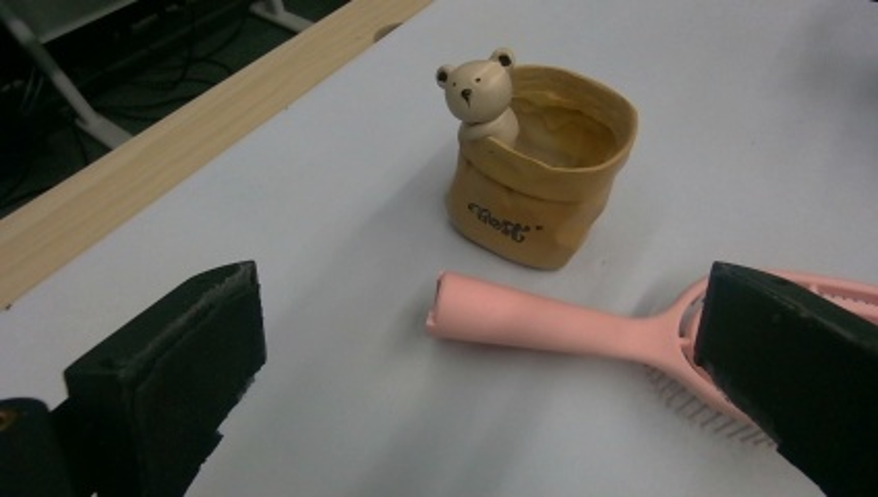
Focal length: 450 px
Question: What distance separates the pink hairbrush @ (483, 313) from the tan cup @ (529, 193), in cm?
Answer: 5.6

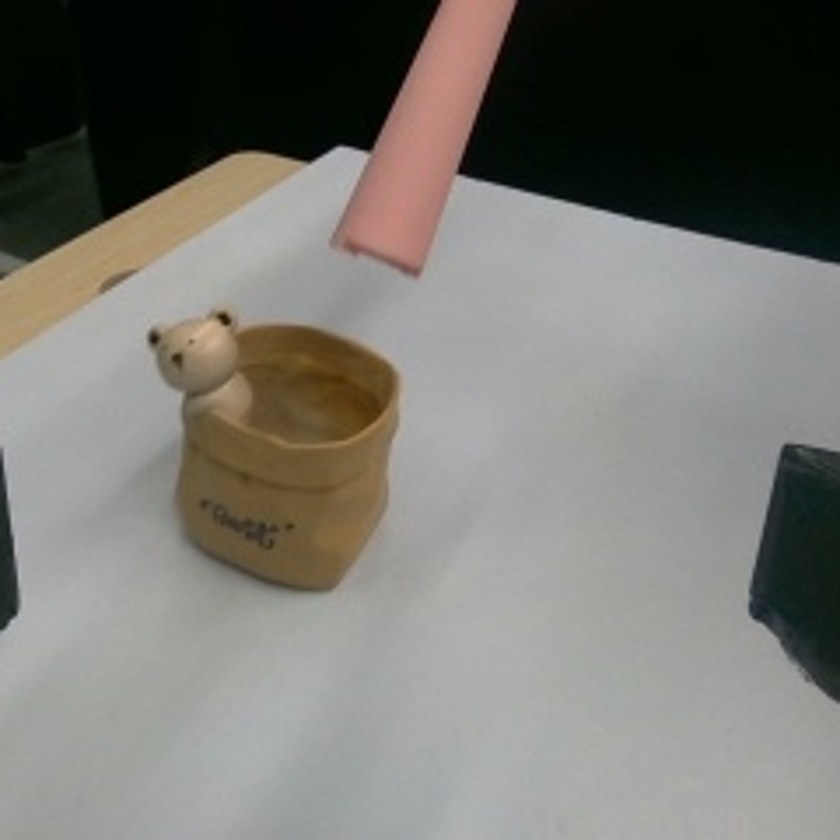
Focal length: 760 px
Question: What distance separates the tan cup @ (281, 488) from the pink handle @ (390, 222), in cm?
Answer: 9.5

